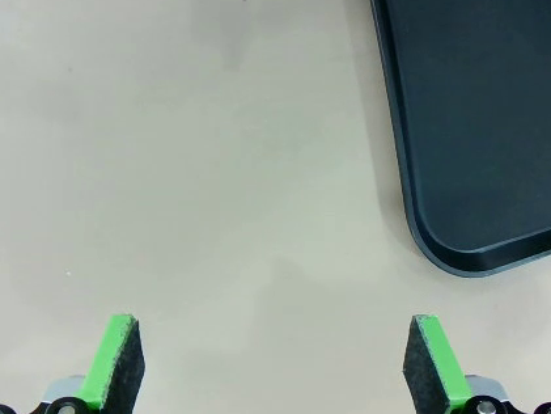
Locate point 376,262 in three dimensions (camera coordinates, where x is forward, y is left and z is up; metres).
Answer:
(0.311, -0.067, -0.038)

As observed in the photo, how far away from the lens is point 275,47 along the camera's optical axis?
279 mm

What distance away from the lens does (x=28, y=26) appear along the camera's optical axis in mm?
257

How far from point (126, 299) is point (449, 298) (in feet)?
0.740

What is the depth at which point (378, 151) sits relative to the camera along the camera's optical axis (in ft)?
0.979

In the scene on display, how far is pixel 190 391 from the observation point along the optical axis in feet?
1.023

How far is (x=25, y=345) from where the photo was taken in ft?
0.960

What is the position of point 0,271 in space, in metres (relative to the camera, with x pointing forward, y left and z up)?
(0.282, 0.186, -0.045)

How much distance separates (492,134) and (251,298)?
19.9cm

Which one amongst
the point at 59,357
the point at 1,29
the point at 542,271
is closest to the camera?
the point at 1,29

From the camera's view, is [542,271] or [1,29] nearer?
[1,29]

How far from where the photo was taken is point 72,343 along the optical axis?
11.67 inches

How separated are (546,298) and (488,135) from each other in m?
0.149

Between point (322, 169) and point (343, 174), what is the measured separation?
0.014 meters

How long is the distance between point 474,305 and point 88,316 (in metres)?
0.276

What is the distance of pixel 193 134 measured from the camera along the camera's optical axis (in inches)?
11.12

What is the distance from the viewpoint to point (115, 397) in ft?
0.332

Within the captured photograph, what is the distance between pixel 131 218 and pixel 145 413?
0.472ft

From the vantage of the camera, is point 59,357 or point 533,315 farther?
point 533,315

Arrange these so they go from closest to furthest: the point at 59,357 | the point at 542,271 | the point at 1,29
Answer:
the point at 1,29
the point at 59,357
the point at 542,271

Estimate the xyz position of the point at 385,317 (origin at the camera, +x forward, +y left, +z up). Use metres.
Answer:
(0.320, -0.077, -0.078)

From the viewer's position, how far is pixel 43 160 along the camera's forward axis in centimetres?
27.4

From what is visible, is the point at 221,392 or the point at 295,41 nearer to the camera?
the point at 295,41
